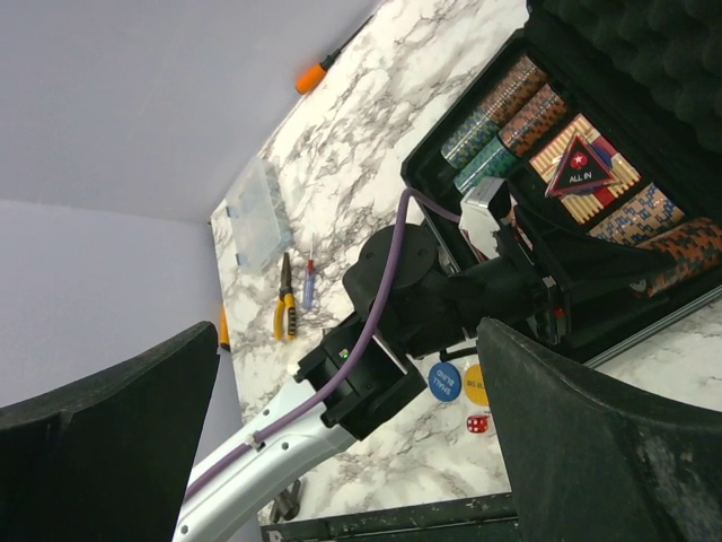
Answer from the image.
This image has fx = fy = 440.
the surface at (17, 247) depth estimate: 0.842 m
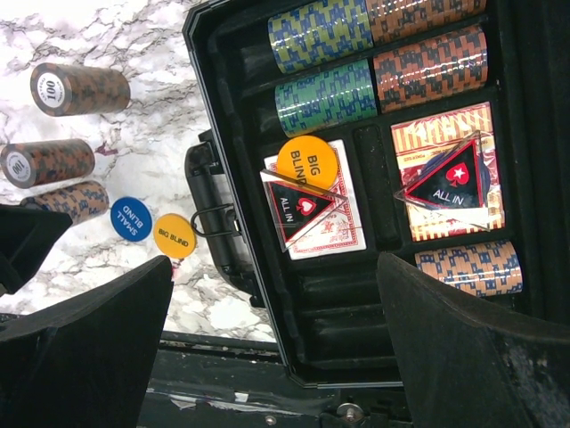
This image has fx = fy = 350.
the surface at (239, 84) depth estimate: 0.270 m
